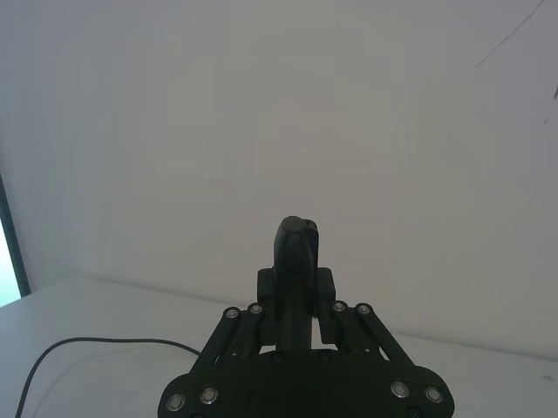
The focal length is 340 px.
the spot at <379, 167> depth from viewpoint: 45.7 cm
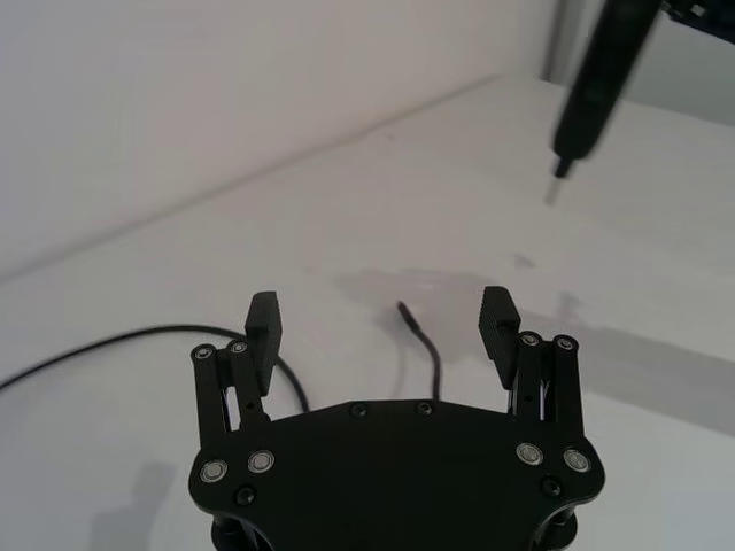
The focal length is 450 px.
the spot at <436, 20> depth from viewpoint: 65.2 cm
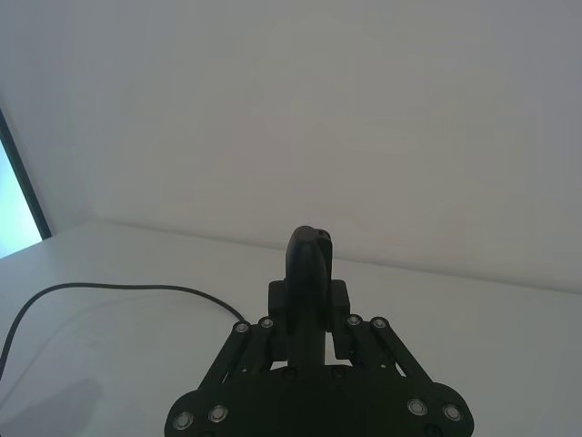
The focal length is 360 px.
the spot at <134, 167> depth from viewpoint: 57.9 cm
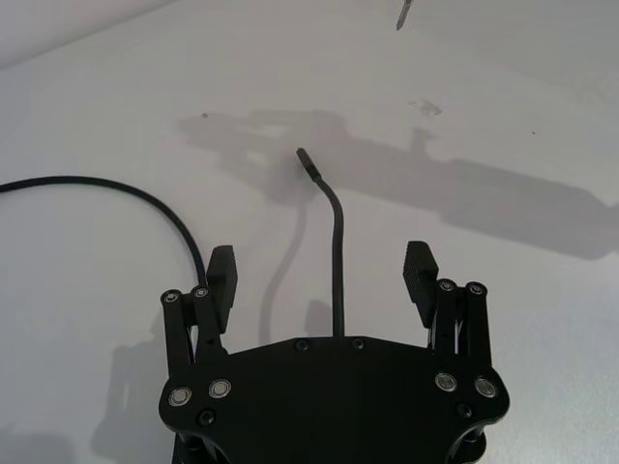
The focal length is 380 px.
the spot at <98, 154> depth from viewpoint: 30.2 cm
